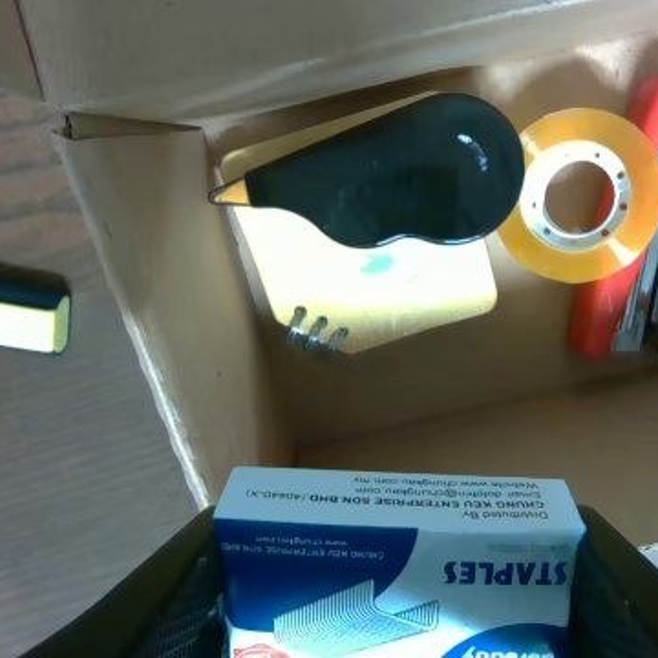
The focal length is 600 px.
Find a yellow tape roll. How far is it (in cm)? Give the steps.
Position in the image: (578, 136)
Edge pixels: (567, 282), (606, 111)
Apparent size = sqrt((606 - 567)**2 + (282 - 111)**2) = 175 px
Real size ~ 5.5 cm
Distance = focal length * real size / apparent size = 600 * 5.5 / 175 = 18.9 cm
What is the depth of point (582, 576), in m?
0.08
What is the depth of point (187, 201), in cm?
16.9
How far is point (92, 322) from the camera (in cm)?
22.3
